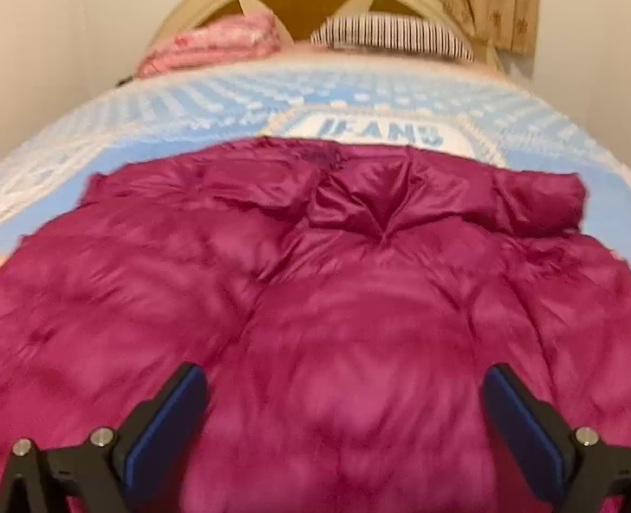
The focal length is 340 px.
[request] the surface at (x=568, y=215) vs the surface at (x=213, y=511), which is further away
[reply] the surface at (x=568, y=215)
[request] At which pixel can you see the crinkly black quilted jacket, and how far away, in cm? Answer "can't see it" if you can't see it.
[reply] can't see it
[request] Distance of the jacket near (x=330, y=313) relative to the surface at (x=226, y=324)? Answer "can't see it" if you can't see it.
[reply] 4.3 centimeters
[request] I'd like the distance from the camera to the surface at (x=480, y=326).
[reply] 12.5 centimeters
